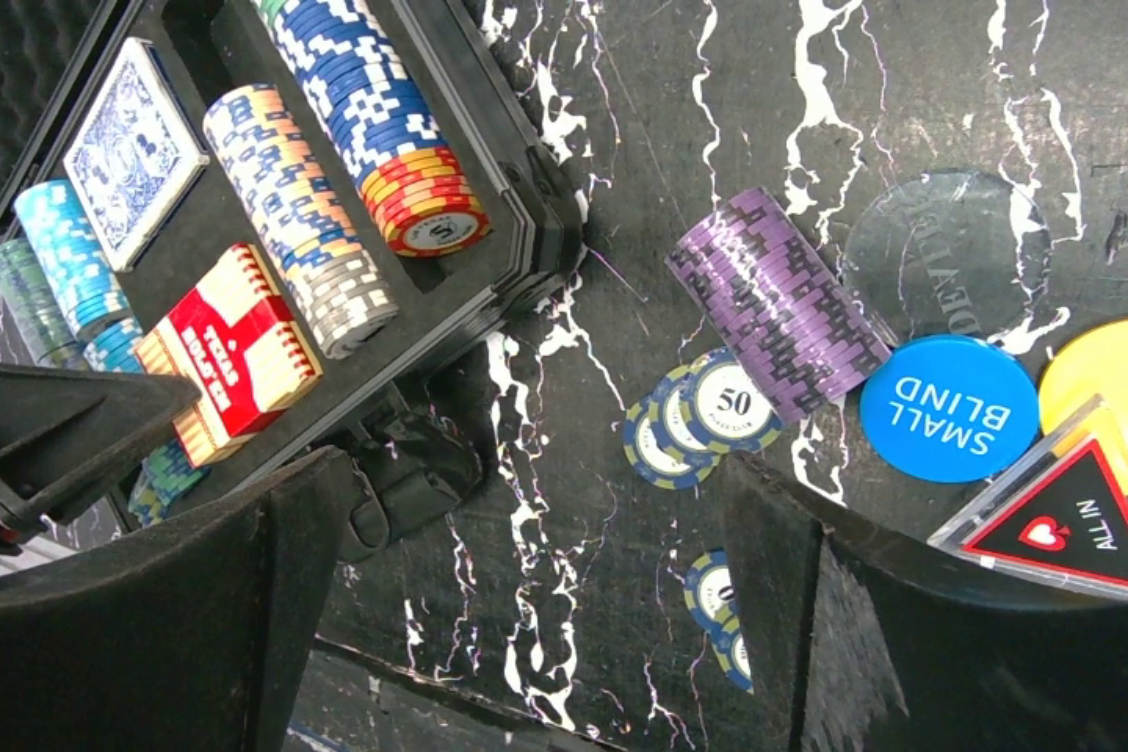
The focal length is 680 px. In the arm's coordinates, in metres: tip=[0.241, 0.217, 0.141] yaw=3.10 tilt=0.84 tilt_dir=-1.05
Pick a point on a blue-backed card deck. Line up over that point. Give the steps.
Blue-backed card deck: at (137, 157)
Going straight down, the gripper lands at: (703, 378)
Offset right in the picture ≈ -0.251 m
Offset up in the picture ≈ 0.089 m
Picture right, in the arm's axes = (cos(yaw), sin(yaw)) = (cos(3.10), sin(3.10)) = (-0.999, 0.042)
Picture up, in the arm's axes = (-sin(yaw), cos(yaw)) = (-0.042, -0.999)
Move = offset right × picture right + offset up × picture up = -0.251 × (-0.999, 0.042) + 0.089 × (-0.042, -0.999) = (0.247, -0.099) m
New position = tip + move = (0.241, 0.217) + (0.247, -0.099) = (0.488, 0.118) m
Distance to move = √(0.247² + (-0.099)²) = 0.266 m
Already lined up (within 0.02 m)? 0.266 ≥ 0.02, so no
